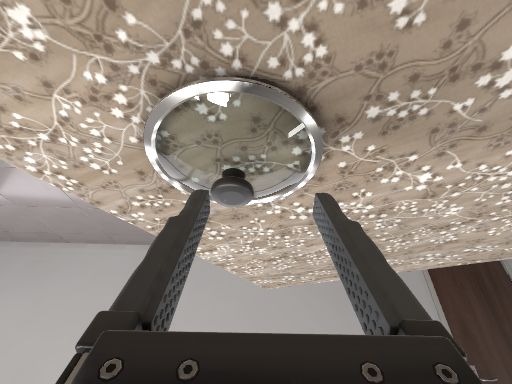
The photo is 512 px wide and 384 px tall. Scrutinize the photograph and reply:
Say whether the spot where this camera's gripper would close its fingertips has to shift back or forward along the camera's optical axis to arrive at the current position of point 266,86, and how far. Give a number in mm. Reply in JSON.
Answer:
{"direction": "forward", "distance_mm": 25}

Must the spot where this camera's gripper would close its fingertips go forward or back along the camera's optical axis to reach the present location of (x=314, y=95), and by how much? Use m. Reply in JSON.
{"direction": "forward", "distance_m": 0.043}

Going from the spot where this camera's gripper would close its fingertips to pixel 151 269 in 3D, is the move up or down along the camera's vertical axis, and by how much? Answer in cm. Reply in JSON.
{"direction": "down", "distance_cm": 2.1}

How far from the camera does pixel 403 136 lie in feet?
0.813

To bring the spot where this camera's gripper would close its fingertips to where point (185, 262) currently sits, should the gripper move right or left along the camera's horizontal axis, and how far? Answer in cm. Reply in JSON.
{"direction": "left", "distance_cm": 3.4}

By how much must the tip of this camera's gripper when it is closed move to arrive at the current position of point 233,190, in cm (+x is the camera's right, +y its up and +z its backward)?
(-2.4, 0.8, -5.7)

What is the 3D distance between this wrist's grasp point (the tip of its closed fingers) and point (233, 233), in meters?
0.276

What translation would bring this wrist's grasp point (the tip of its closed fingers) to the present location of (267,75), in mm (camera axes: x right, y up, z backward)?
(5, 98, -29)

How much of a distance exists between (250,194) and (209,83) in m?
0.099

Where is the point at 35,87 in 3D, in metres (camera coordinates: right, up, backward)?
(-0.181, 0.086, -0.207)

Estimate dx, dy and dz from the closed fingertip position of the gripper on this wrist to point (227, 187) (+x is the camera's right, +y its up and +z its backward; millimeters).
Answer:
(-29, 11, -55)

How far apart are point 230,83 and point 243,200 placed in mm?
102

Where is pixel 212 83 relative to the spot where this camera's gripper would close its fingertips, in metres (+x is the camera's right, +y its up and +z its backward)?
(-0.037, 0.089, -0.022)

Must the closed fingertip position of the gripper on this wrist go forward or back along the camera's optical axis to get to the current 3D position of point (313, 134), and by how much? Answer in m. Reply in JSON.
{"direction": "forward", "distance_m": 0.062}

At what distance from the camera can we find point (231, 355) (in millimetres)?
53

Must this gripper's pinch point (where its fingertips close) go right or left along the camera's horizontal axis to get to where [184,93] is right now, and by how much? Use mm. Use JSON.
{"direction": "left", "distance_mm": 60}

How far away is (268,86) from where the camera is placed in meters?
0.193

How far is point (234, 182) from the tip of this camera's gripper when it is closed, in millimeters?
60

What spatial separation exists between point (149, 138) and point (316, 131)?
154mm

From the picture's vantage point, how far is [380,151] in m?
0.265
